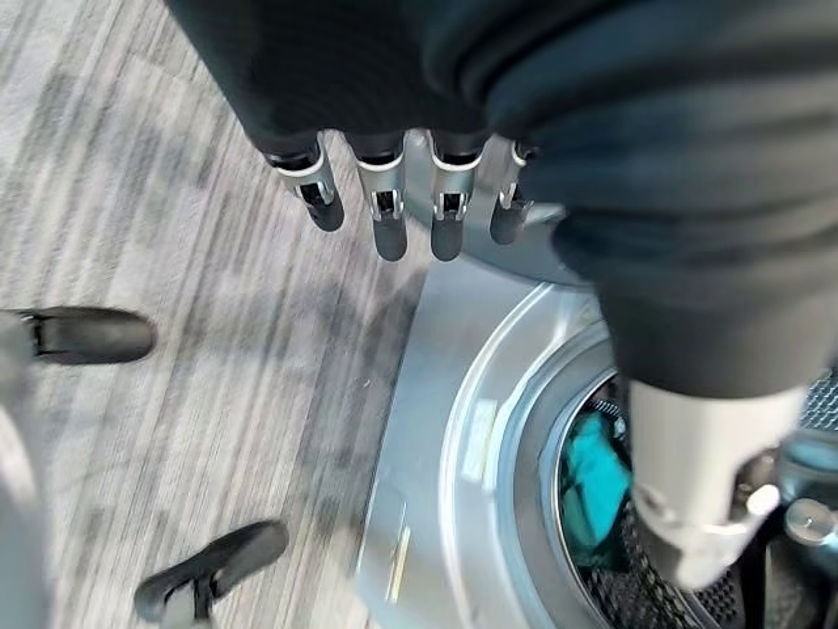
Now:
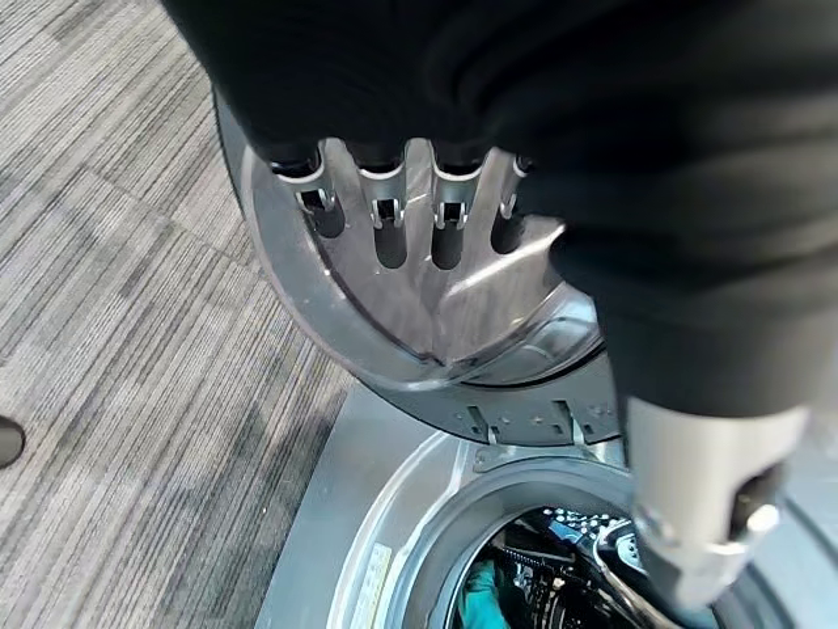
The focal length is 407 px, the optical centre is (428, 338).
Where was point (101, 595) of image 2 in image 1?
[249, 453]
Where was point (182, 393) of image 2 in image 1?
[276, 281]
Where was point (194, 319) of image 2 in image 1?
[270, 206]
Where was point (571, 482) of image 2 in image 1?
hidden
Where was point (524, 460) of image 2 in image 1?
hidden
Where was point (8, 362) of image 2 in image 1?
[120, 262]
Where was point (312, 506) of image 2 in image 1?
[411, 374]
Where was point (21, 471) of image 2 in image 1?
[159, 357]
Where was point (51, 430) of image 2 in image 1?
[174, 320]
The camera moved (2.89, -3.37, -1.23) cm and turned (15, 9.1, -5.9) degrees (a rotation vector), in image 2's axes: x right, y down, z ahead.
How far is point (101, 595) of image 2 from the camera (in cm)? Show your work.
Match in image 1: (249, 453)
Lens distortion: small
Without the rotation = (249, 453) rotated by (-15, -9.1, 5.9) degrees = (117, 571)
Parallax in y = 571 − 595 = -24 px
Pixels from centre = 571 − 338 = 233 px
Depth = (focal length × move down − pixels from centre × move ahead) / parallax = (407 × (-3.37) − 233 × (-1.23)) / (-24) = (-1371.59 − (-286.59)) / (-24) = -1085 / (-24) = 45.2 cm
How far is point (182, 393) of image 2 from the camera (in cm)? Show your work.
Match in image 1: (276, 281)
Lens distortion: small
Without the rotation = (276, 281) rotated by (-15, -9.1, 5.9) degrees = (200, 368)
Parallax in y = 368 − 393 = -25 px
Pixels from centre = 368 − 338 = 30 px
Depth = (focal length × move down − pixels from centre × move ahead) / parallax = (407 × (-3.37) − 30 × (-1.23)) / (-25) = (-1371.59 − (-36.9)) / (-25) = -1334.69 / (-25) = 53.4 cm
